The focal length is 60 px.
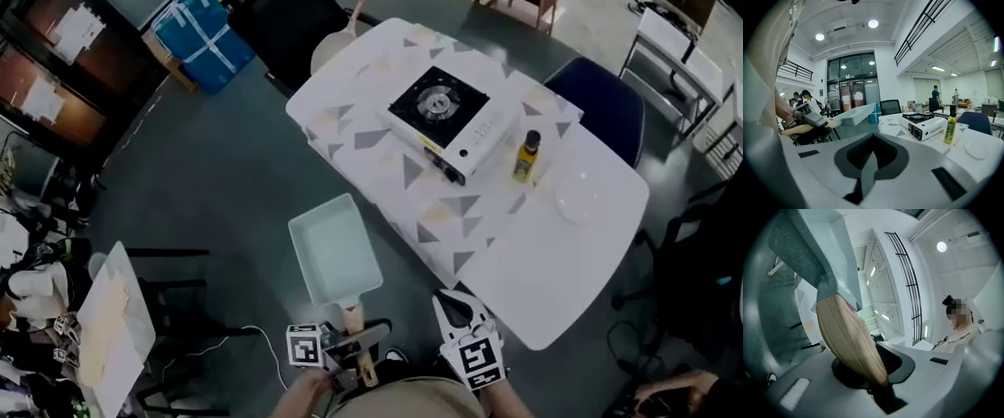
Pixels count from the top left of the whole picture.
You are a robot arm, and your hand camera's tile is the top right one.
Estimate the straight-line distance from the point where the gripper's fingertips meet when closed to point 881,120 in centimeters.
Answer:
46.4

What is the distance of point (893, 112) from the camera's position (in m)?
1.021

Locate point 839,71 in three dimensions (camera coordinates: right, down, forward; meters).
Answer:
(-1.804, -1.756, 2.788)

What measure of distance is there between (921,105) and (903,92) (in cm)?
109.5

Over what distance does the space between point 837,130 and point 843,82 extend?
2.159 metres

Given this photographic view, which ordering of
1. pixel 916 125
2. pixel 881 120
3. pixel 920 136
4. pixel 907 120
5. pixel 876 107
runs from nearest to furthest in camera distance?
pixel 920 136, pixel 916 125, pixel 907 120, pixel 881 120, pixel 876 107

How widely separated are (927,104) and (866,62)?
4.000 meters

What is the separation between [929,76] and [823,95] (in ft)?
19.492

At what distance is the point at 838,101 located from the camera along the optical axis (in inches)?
105.08

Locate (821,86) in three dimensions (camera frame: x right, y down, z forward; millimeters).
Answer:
(-2649, -943, 2520)

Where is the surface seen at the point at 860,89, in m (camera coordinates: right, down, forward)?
(-0.631, -0.683, 2.836)

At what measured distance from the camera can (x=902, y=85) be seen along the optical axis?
276.7 cm

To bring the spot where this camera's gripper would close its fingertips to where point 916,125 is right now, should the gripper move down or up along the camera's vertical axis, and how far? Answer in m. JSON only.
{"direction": "down", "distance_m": 0.043}

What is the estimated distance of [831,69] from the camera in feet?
9.111

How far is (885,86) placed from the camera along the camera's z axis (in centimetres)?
275.0

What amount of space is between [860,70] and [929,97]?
407.2 centimetres

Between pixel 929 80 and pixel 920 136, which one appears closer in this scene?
pixel 920 136

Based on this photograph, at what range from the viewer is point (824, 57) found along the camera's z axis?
239.3cm

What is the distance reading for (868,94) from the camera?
289.0 centimetres

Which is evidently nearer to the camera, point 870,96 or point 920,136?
point 920,136

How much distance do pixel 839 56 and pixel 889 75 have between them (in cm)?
287.9

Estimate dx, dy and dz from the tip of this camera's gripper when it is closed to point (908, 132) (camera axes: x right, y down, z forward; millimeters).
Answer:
(196, 99, 186)

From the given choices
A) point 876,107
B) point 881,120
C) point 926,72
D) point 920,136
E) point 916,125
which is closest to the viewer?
point 920,136

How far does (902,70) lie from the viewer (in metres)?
2.101

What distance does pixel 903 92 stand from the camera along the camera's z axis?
2791 mm

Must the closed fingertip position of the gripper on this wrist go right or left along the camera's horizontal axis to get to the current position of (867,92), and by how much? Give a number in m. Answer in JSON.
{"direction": "left", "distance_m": 0.317}

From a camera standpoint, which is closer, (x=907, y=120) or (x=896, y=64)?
(x=907, y=120)
